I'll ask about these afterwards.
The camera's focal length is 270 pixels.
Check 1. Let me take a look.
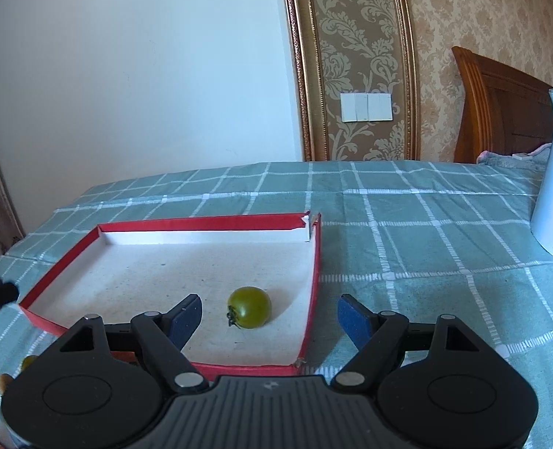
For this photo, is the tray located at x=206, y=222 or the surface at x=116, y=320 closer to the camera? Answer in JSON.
{"result": "surface at x=116, y=320"}
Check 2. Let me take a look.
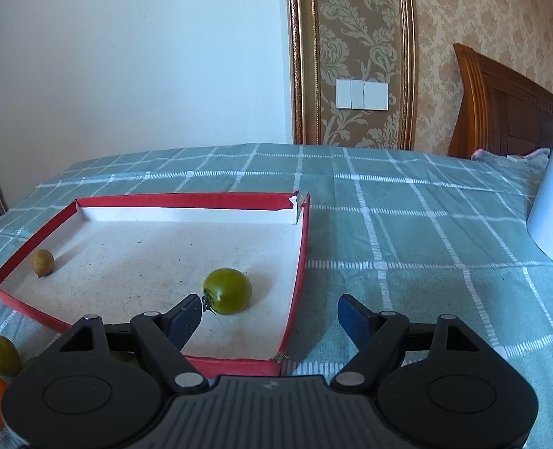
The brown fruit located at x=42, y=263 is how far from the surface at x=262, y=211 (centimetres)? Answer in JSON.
{"result_cm": 25.9}
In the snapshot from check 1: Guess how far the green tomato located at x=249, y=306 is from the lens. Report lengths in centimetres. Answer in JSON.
{"result_cm": 20.4}
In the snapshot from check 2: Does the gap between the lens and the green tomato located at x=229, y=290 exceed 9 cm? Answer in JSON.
{"result": true}
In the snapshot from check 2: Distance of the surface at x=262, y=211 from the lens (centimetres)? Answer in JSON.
{"result_cm": 29.4}
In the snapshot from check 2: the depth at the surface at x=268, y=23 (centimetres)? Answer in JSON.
{"result_cm": 66.8}
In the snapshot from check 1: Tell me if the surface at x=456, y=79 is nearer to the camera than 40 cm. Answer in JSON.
{"result": false}
